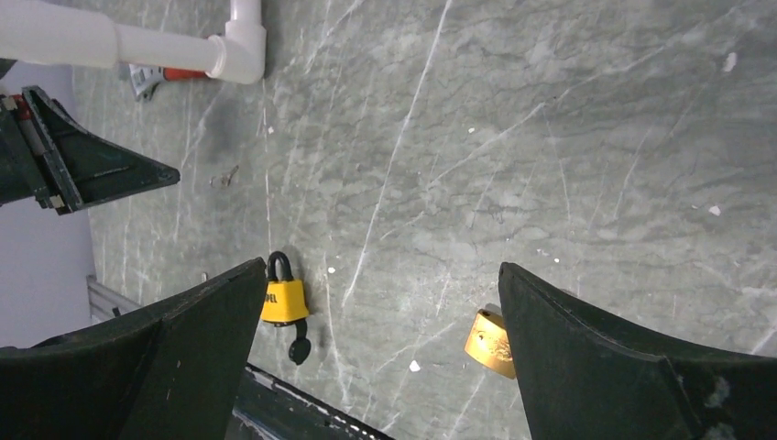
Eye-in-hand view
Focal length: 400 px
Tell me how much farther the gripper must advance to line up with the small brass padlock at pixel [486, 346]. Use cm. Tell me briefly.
2.0 cm more.

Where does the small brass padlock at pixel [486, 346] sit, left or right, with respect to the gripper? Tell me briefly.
Right.

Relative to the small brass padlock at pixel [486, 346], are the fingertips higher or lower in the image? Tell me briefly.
In the image, the fingertips appear higher than the small brass padlock at pixel [486, 346].

